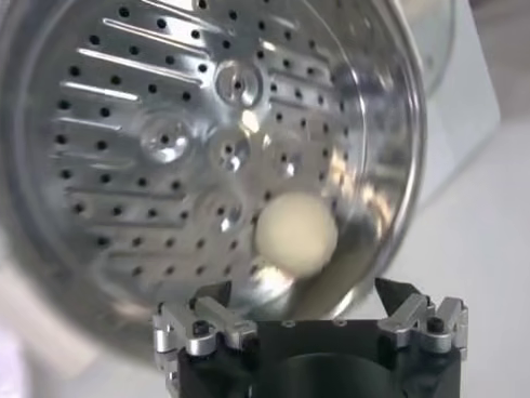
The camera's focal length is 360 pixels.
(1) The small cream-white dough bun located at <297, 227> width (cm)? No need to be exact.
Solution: ~7 cm
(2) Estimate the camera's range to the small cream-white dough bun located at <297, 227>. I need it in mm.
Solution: ~291 mm
